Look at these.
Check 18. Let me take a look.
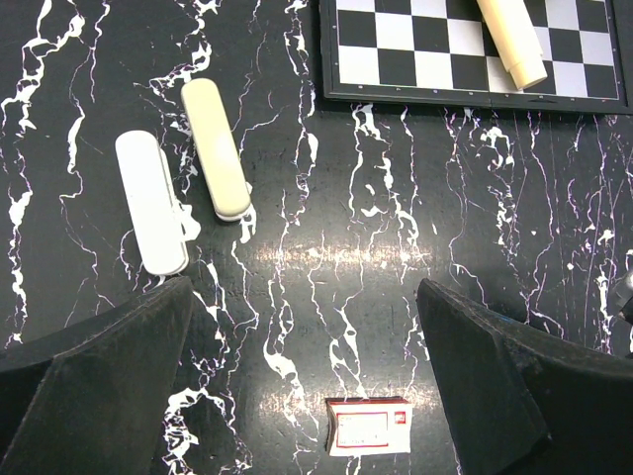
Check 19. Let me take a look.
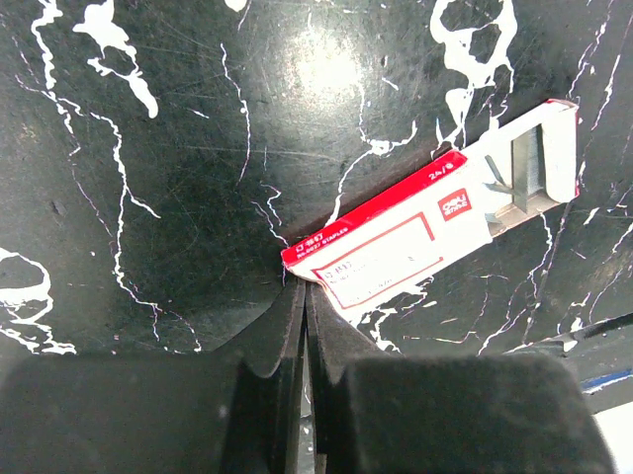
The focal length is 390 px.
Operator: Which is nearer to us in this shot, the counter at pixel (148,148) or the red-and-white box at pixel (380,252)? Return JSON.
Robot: {"answer": "counter"}
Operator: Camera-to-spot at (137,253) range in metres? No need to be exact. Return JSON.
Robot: {"answer_m": 0.13}
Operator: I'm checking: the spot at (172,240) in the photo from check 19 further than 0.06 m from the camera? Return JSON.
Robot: {"answer": true}
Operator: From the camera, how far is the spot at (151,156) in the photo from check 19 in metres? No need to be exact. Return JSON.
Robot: {"answer_m": 0.11}
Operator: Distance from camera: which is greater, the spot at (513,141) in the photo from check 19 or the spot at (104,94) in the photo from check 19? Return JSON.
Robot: {"answer": "spot at (513,141) in the photo from check 19"}
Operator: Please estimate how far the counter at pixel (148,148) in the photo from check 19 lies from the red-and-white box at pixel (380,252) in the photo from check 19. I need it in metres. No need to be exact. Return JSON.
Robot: {"answer_m": 0.08}
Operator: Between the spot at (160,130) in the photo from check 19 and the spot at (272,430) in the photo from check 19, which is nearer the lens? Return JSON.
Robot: {"answer": "spot at (272,430) in the photo from check 19"}
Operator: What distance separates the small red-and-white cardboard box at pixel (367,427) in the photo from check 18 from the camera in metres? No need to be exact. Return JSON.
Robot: {"answer_m": 0.31}
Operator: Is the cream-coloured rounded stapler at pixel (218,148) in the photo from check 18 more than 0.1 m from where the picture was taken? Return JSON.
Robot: {"answer": true}
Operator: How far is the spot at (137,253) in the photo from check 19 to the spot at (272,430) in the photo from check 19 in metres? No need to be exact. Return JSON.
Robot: {"answer_m": 0.09}
